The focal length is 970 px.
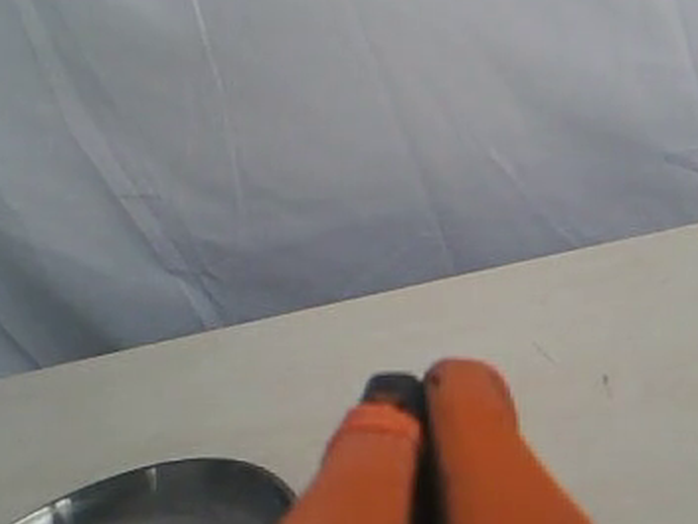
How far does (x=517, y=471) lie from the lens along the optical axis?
0.09m

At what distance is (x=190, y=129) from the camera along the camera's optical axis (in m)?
0.93

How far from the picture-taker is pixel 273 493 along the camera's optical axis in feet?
1.80

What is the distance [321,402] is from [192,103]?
1.240ft

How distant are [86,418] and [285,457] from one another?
0.23 meters

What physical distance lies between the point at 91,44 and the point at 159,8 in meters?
0.08

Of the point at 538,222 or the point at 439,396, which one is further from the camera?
the point at 538,222

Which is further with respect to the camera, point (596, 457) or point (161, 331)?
point (161, 331)

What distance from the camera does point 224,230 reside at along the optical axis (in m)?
0.98

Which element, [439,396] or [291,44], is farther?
[291,44]

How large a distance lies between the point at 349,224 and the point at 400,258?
59 mm

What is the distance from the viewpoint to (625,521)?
448 millimetres

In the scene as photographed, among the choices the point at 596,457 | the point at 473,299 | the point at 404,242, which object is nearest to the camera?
the point at 596,457

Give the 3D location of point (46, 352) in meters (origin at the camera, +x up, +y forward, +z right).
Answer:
(-0.099, 1.131, -0.336)

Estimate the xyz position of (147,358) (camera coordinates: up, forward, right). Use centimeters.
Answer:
(-7.9, 83.3, -16.6)

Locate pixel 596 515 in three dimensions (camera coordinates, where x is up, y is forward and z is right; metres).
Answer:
(-0.117, 0.460, 0.115)

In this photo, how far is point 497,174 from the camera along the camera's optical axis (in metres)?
0.87

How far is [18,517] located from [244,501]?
0.18 metres

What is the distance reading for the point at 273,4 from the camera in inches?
33.28

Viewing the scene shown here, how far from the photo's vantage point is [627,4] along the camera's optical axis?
76.3cm

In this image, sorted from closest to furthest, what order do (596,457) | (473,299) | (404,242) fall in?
(596,457)
(473,299)
(404,242)

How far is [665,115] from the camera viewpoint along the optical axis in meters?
0.80

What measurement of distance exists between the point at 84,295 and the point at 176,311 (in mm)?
105
